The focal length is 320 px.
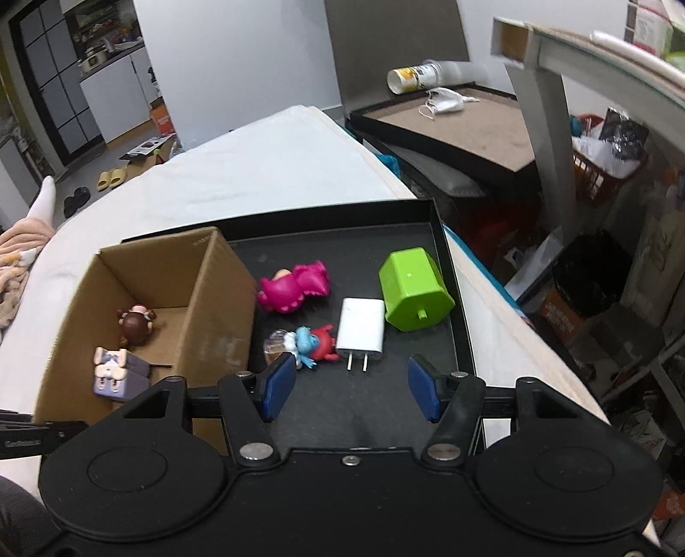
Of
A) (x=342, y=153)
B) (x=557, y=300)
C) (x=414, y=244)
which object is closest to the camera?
(x=414, y=244)

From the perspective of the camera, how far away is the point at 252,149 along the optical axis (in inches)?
20.15

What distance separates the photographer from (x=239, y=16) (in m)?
0.979

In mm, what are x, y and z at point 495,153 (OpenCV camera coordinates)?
(239, -212, 459)

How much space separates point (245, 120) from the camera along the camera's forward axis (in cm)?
138.1

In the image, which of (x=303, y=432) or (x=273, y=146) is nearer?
(x=303, y=432)

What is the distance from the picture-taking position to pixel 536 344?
23.7cm

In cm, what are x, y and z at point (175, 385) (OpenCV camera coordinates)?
(-5.1, 3.0, 7.9)

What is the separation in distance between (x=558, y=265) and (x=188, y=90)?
155.6cm

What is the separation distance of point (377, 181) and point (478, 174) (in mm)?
145

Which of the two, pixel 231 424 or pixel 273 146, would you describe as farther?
pixel 273 146

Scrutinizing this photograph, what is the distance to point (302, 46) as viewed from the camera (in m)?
1.212

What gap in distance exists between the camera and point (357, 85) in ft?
2.119

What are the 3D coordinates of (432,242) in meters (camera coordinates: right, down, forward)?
(0.084, -0.040, 0.323)

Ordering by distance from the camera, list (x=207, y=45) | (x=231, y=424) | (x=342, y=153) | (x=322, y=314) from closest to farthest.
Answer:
(x=231, y=424), (x=322, y=314), (x=342, y=153), (x=207, y=45)

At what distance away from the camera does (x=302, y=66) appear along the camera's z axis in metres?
1.288

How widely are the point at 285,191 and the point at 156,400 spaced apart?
1.243 ft

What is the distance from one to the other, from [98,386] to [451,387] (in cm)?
29.1

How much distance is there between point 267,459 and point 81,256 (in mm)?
587

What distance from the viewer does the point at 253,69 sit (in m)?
1.205

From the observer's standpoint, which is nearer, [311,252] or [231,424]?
[231,424]

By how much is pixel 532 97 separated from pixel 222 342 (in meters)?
0.337

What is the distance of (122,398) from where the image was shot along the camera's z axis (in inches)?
8.16
